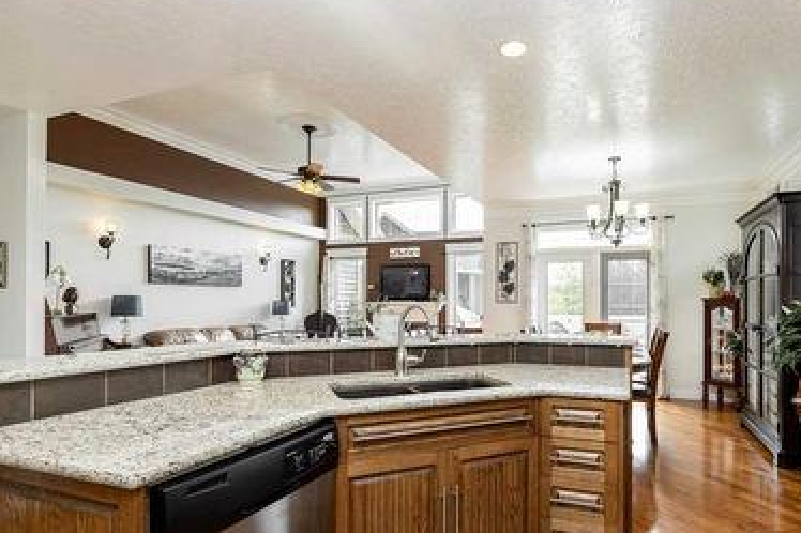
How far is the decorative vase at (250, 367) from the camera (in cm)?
217.2
